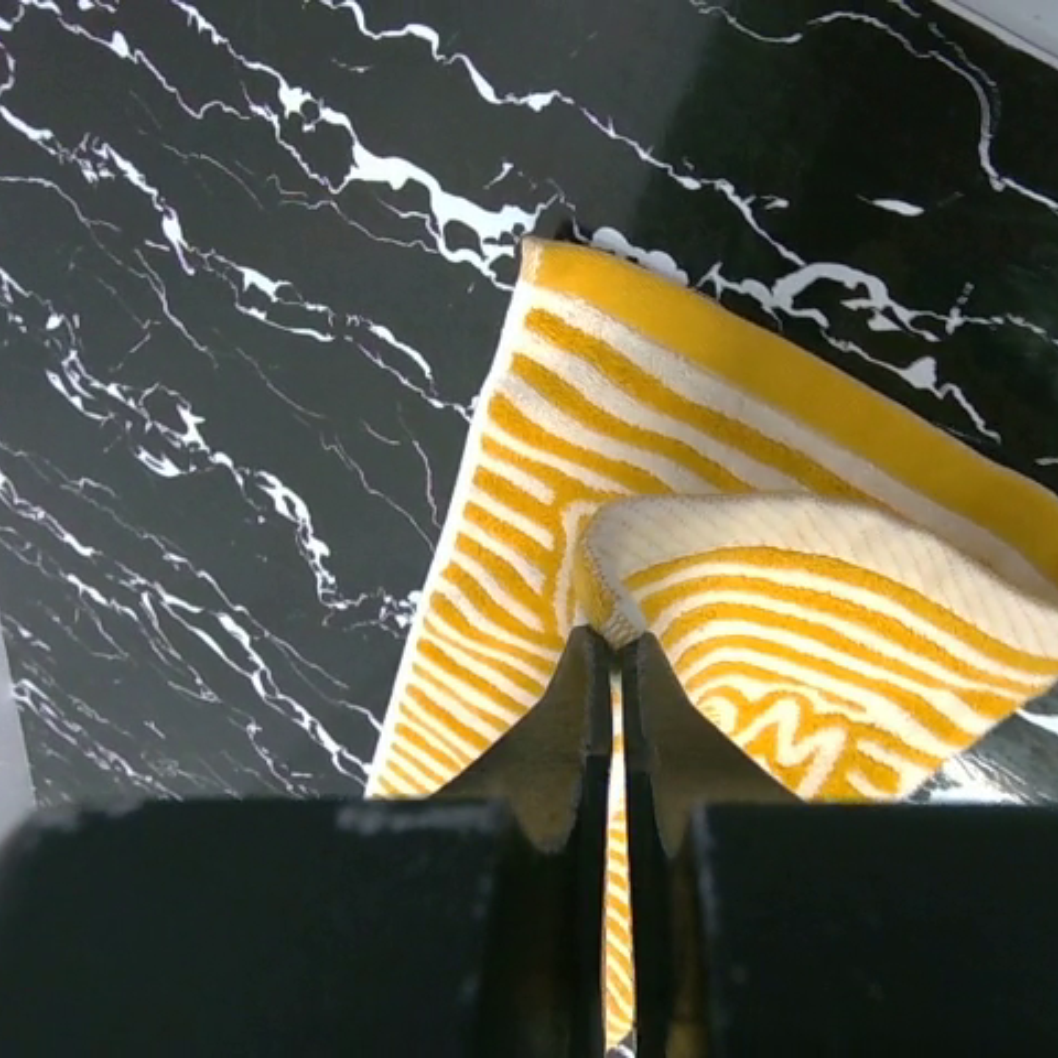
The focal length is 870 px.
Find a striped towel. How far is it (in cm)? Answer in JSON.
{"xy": [856, 589], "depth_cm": 21.8}
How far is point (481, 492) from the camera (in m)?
0.289
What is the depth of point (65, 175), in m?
0.310
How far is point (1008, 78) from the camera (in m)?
0.171
